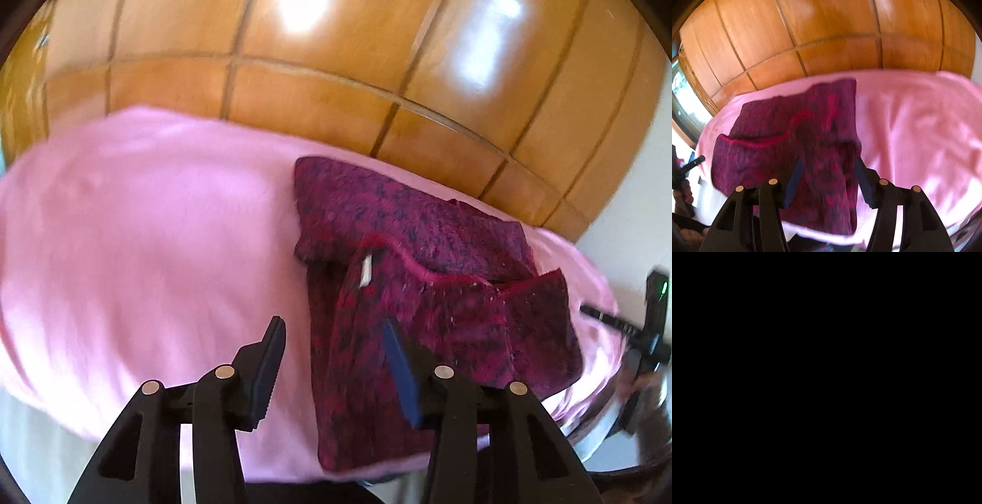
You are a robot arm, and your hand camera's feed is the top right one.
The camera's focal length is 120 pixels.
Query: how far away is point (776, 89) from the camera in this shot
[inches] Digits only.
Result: 21.8
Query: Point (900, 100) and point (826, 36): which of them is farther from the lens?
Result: point (826, 36)
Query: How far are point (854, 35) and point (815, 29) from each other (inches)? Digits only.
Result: 7.0
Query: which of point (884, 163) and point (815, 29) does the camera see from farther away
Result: point (815, 29)
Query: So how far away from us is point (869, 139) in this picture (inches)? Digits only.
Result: 9.4
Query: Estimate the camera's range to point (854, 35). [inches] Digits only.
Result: 16.1
